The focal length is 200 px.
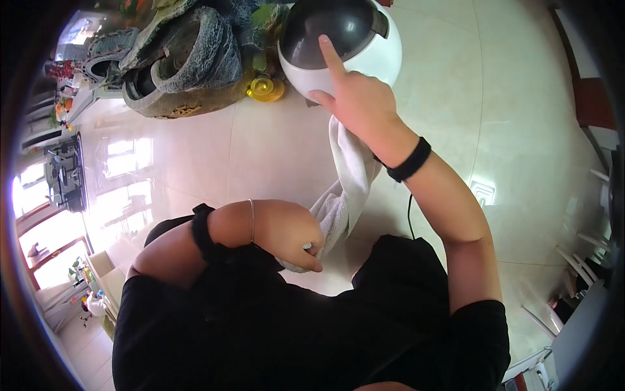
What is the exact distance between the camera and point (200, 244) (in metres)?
0.195

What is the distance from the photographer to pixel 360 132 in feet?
0.801

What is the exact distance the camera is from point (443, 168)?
0.230 m

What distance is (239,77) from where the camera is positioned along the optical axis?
0.349 metres

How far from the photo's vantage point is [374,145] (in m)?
0.242

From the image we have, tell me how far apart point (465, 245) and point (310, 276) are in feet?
1.836

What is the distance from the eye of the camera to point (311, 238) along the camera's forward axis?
0.242 meters

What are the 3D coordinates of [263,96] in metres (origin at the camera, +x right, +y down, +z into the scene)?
(-0.162, -0.285, 0.511)

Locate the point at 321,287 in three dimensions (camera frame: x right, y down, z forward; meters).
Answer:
(0.006, 0.333, 0.678)

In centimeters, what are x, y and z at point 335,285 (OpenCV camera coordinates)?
(5.5, 33.0, 68.3)

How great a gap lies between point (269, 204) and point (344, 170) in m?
0.200

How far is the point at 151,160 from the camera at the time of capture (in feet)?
11.002

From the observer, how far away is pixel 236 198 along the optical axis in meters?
0.708

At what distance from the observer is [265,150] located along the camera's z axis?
0.626 m

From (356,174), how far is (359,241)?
0.341 metres
